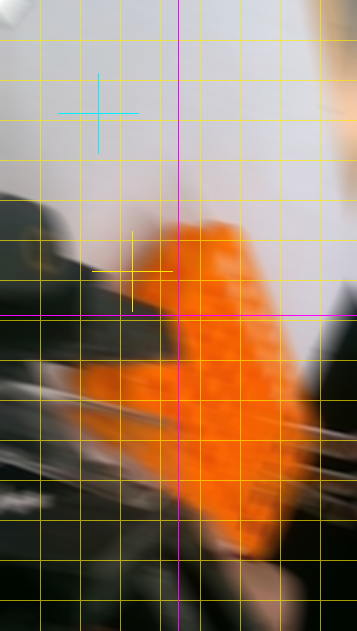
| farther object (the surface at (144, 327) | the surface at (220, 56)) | the surface at (220, 56) |
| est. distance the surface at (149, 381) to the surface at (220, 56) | 219 mm |
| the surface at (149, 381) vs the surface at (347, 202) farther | the surface at (347, 202) |
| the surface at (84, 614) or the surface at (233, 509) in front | the surface at (84, 614) |
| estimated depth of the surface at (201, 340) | 310 mm |
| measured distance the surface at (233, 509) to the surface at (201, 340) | 136 mm |
